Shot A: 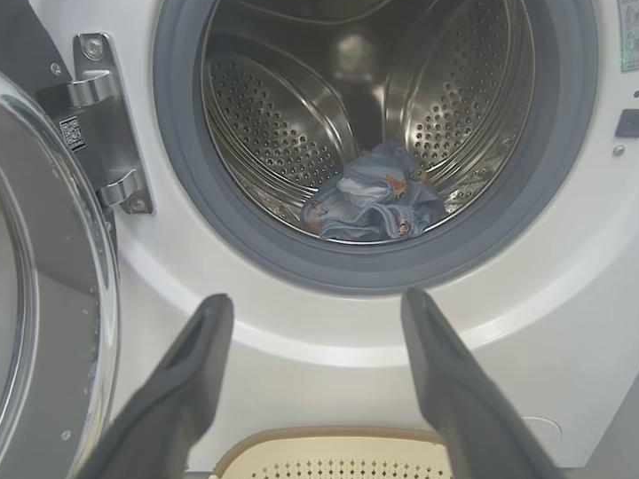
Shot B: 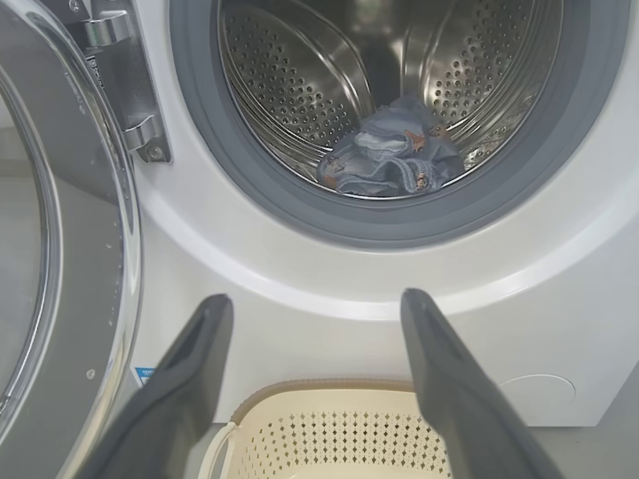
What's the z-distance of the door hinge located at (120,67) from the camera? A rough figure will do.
about 32 cm
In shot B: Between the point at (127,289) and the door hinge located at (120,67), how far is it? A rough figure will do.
about 18 cm
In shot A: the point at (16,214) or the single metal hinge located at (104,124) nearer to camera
the point at (16,214)
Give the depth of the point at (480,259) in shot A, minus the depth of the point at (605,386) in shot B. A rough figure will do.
-10 cm
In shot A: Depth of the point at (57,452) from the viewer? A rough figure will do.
about 28 cm
